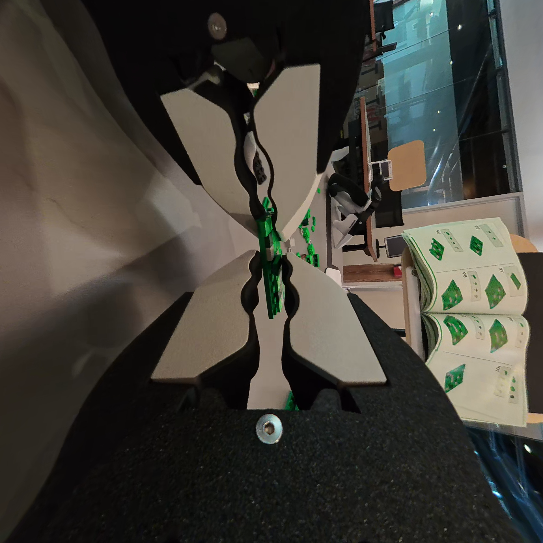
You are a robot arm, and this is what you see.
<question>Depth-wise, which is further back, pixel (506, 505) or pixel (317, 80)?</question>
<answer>Pixel (506, 505) is deeper.</answer>
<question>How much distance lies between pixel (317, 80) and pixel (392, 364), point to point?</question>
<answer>Best guess: 0.099m.</answer>
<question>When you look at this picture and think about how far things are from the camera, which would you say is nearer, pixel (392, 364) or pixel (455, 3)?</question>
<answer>Pixel (392, 364) is nearer.</answer>
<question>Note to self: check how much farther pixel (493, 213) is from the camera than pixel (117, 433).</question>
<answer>By about 3.025m.</answer>
